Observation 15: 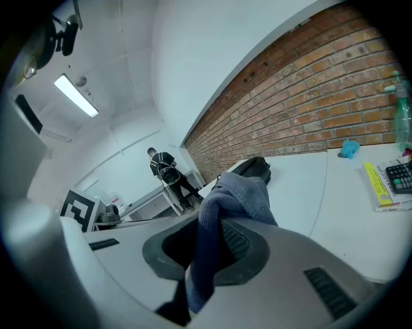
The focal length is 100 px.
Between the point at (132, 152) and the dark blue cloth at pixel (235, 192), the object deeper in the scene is the point at (132, 152).
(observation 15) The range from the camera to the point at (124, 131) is 2.21 meters.
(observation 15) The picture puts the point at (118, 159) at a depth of 2.12 meters.
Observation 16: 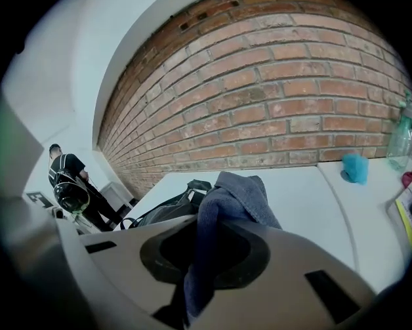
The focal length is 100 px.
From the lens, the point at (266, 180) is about 0.32 meters away.
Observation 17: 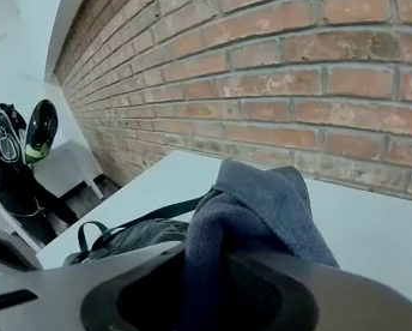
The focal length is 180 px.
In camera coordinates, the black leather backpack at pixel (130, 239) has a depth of 0.30 meters.
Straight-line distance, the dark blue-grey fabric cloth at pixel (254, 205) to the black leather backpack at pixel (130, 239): 0.28 meters.
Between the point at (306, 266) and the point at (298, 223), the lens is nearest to the point at (306, 266).
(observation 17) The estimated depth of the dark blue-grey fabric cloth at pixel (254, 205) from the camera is 0.10 meters.
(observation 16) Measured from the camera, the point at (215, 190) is 0.11 meters away.
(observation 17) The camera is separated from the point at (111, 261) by 0.07 meters.
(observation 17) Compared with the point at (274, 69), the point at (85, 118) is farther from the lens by 1.12 meters.
